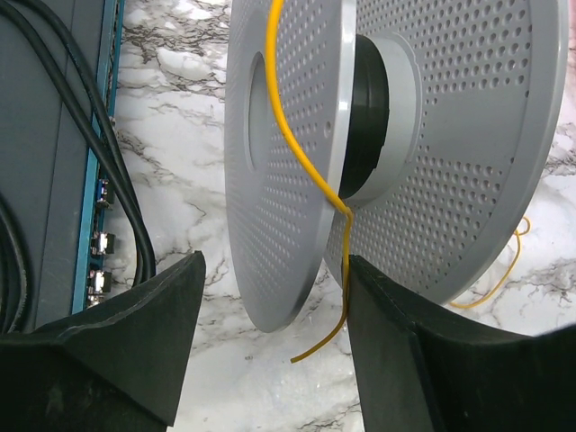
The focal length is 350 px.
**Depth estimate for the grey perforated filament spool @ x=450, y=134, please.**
Roughly 12.5 cm from the viewpoint.

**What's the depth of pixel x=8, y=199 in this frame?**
18.1 cm or so.

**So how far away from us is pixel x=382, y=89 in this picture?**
Looks like 14.3 cm.

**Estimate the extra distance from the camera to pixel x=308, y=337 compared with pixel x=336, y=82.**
Estimated 18.3 cm.

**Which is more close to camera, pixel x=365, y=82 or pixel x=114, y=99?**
The nearer one is pixel x=365, y=82.

